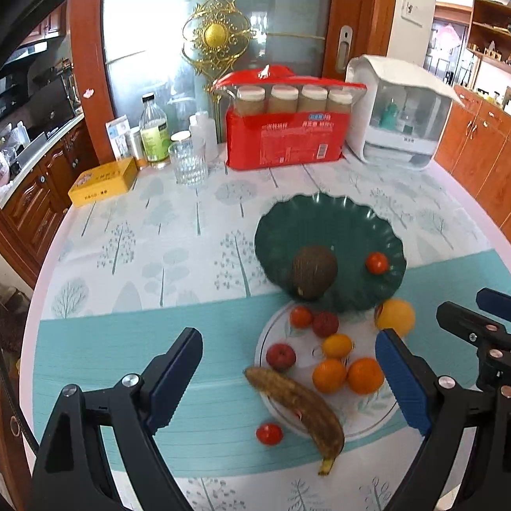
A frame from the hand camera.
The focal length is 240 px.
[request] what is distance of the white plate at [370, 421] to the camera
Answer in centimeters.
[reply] 23.6 centimeters
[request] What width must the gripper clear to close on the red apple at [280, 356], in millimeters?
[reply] 33 millimeters
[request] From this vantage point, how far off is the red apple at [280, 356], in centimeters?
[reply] 25.8 centimeters
